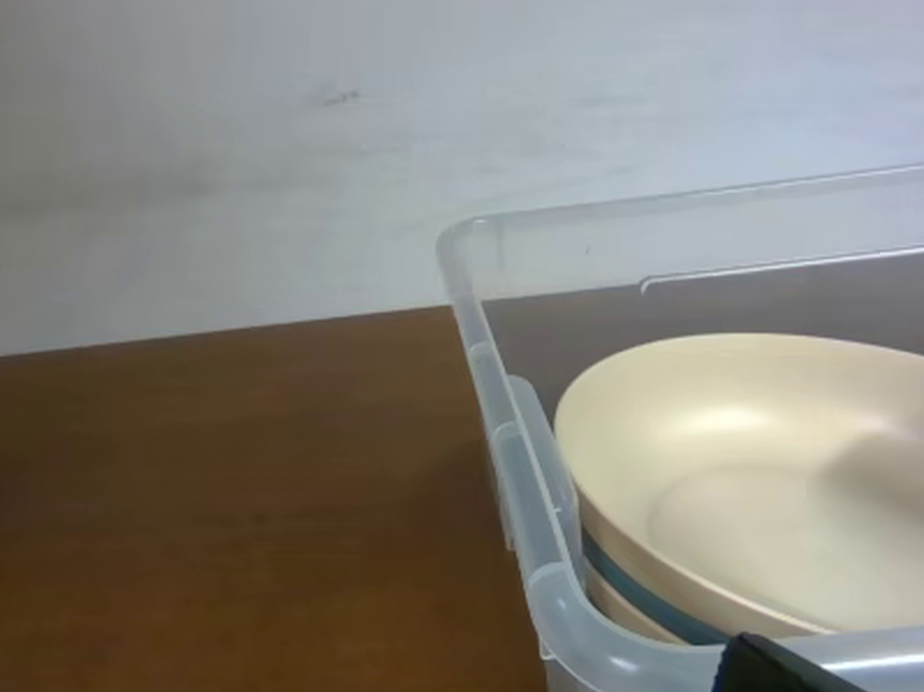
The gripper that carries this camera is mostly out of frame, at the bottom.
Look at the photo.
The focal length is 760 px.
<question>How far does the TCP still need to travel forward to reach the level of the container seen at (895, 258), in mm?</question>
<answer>290mm</answer>
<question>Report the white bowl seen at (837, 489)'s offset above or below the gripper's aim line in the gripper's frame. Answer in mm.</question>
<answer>100mm down</answer>
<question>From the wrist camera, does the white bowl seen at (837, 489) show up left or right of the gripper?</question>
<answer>right</answer>
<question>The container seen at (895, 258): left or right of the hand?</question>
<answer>right</answer>
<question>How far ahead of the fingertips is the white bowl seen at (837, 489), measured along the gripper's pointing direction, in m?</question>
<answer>0.206m</answer>
